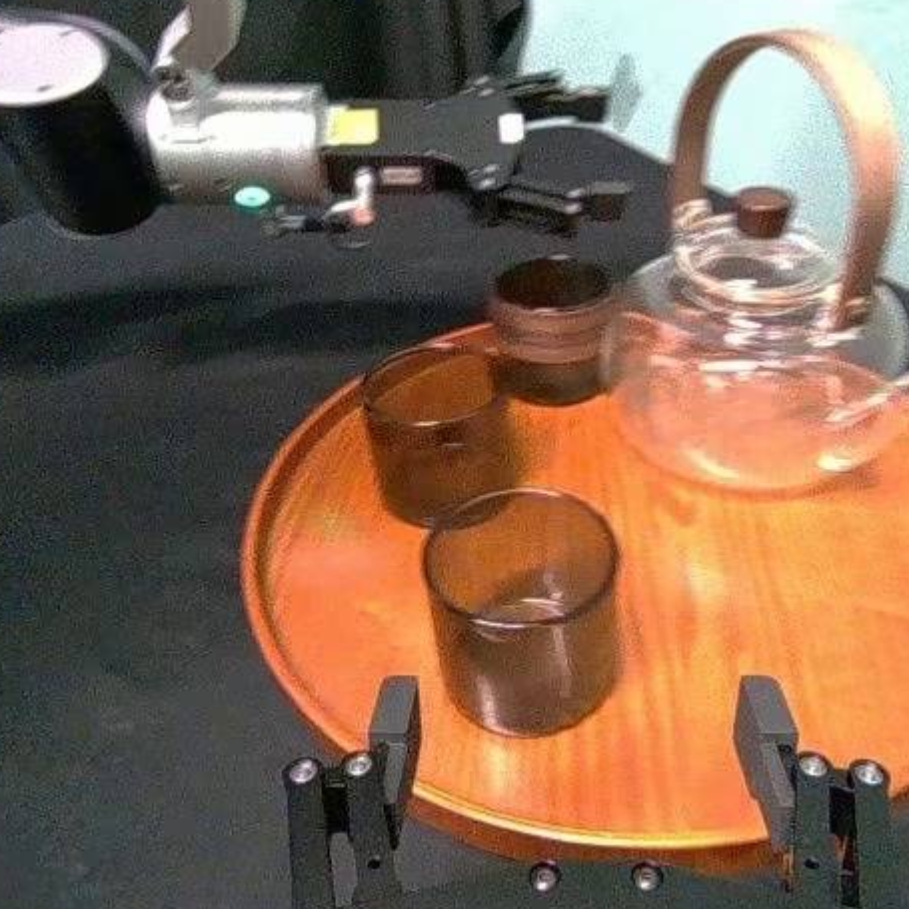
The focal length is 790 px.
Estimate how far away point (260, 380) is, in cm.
46.8
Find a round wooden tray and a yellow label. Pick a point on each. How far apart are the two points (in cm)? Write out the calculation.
Round wooden tray: pixel (874, 590), depth ≈ 31.5 cm
Yellow label: pixel (354, 126), depth ≈ 38.4 cm
Gap in the image plane ≈ 31.3 cm
Depth gap = 38.4 − 31.5 = 6.9 cm
Straight-line distance = √(gap in the image plane² + depth gap²) = √(31.3² + 6.9²) = 32.1 cm
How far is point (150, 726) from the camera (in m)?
0.282
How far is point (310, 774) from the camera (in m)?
0.151
